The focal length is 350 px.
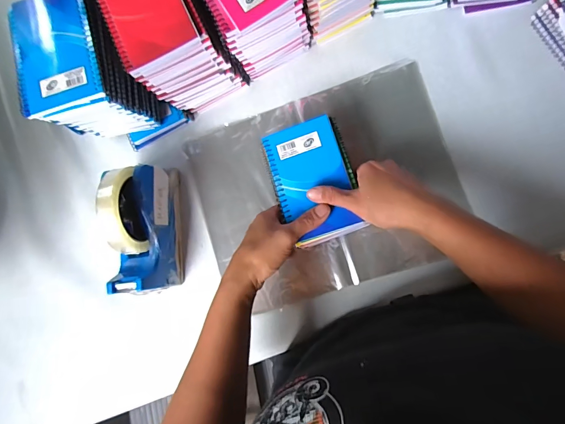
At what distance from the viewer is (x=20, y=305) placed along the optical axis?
1.707 feet

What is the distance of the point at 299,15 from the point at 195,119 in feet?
0.671

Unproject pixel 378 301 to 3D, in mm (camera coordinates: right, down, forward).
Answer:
(119, 110, 436)

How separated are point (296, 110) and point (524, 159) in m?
0.293

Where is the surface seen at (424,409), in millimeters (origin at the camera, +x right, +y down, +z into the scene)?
(79, 109, 198)

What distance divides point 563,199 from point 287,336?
1.233 feet

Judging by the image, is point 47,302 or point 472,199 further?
point 47,302

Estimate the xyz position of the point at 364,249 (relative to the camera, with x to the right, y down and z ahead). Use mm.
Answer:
(106, 47, 448)

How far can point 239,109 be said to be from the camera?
48.1cm

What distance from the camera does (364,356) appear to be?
0.264 m

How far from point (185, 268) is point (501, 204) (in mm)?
414

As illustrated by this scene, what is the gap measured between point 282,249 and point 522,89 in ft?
1.179

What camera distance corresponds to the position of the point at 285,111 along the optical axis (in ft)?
1.554

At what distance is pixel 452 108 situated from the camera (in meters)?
0.436

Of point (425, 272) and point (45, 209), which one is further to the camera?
point (45, 209)

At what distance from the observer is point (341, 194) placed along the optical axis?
369 mm

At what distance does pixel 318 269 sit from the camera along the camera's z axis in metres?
0.450

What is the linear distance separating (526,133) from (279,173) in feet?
1.010

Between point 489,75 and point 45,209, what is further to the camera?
point 45,209

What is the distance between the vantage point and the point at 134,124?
1.487 feet

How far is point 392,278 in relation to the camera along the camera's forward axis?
0.436 metres
